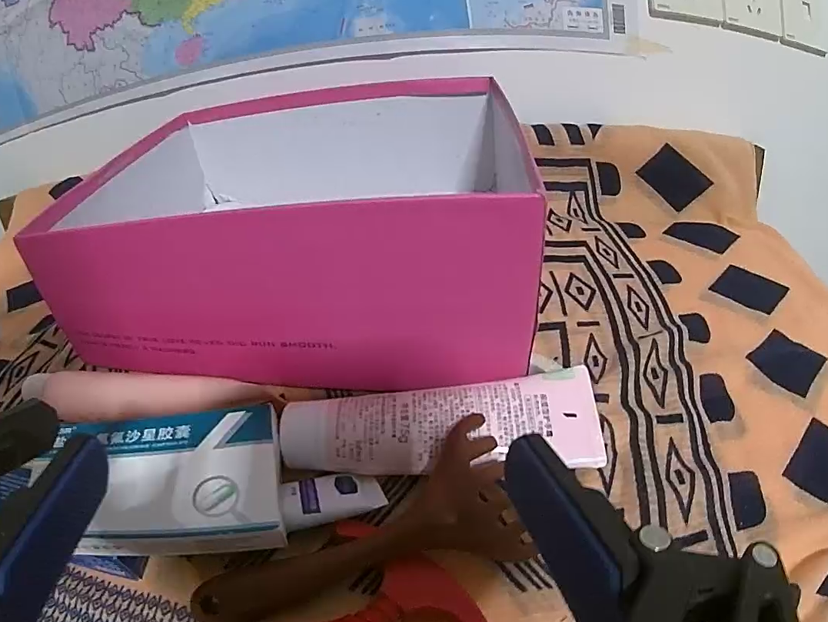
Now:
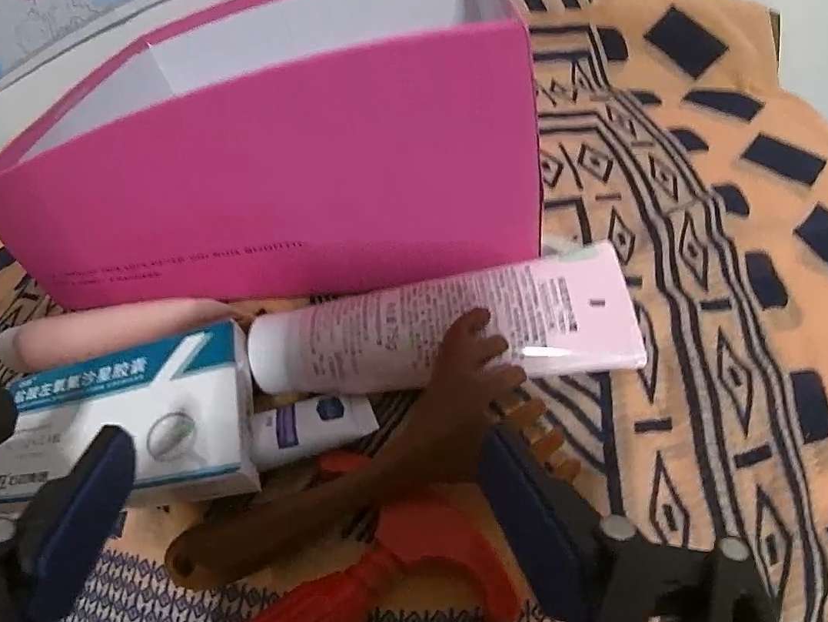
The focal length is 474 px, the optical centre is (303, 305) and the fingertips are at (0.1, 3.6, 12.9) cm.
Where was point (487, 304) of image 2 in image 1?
[483, 411]
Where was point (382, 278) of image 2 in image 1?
[393, 381]
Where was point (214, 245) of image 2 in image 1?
[252, 335]
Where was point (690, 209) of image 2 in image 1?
[657, 336]
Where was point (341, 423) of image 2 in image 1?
[355, 497]
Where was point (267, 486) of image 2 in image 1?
[290, 544]
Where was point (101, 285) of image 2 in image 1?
[134, 351]
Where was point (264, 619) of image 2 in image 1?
out of view
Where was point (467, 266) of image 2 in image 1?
[467, 379]
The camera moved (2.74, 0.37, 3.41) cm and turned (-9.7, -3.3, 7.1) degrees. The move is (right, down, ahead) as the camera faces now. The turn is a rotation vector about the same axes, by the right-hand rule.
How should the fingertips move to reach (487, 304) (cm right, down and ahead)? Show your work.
Match in image 1: (483, 411)
Lens distortion: too large to triangulate
Depth by eye ≈ 15.7 cm
Right of the camera ≈ 6.4 cm
Down from the camera ≈ 0.0 cm
From the fingertips = (right, down, depth) - fingertips = (6.4, 0.0, 15.7) - (0.1, 3.6, 12.9) = (6.3, -3.6, 2.8) cm
Would closing now pinch that exact spot? no
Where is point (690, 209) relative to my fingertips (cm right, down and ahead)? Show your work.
Match in image 1: (657, 336)
Lens distortion: too large to triangulate
Depth by eye ≈ 17.0 cm
Right of the camera ≈ 18.9 cm
Down from the camera ≈ -4.7 cm
From the fingertips = (right, down, depth) - fingertips = (18.9, -4.7, 17.0) - (0.1, 3.6, 12.9) = (18.8, -8.3, 4.1) cm
Would closing now pinch that exact spot? no
